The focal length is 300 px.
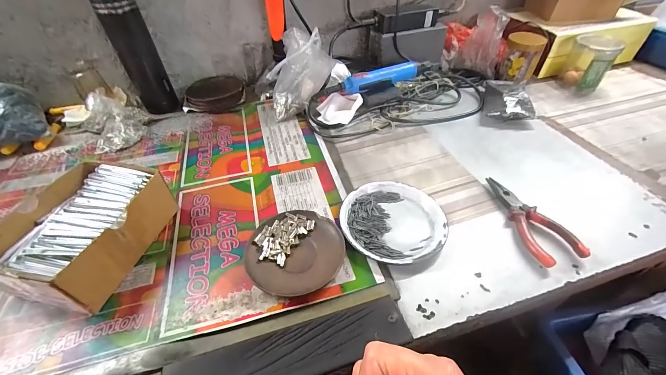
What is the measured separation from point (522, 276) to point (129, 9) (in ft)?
2.308

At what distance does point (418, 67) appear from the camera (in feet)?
1.991

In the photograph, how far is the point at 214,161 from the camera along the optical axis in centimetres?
49.6

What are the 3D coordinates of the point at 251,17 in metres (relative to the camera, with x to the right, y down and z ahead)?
(-0.168, -0.349, 0.604)

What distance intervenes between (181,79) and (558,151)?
0.730m

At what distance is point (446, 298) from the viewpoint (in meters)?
0.320

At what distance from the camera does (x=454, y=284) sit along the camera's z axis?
332 millimetres

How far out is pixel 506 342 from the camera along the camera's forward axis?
18.28 inches

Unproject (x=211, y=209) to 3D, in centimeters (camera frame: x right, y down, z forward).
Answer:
(-17.2, 3.1, 41.7)

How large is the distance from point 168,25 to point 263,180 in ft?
1.257

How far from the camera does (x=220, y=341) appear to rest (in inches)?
11.32

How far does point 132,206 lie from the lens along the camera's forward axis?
0.331 meters

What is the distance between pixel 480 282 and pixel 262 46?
0.588 meters

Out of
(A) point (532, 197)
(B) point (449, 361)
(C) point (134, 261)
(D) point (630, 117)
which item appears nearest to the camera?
(B) point (449, 361)

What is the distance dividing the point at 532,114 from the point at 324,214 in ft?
1.433

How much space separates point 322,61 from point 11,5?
0.517m

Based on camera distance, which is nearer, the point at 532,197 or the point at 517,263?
the point at 517,263

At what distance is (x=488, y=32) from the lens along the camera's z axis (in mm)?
637

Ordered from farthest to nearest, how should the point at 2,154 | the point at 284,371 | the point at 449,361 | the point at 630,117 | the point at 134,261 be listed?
the point at 630,117 > the point at 2,154 > the point at 134,261 > the point at 284,371 > the point at 449,361

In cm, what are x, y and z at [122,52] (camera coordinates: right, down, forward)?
(-37.1, -23.9, 52.1)

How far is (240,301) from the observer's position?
31.8cm

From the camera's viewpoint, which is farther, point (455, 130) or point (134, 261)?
point (455, 130)
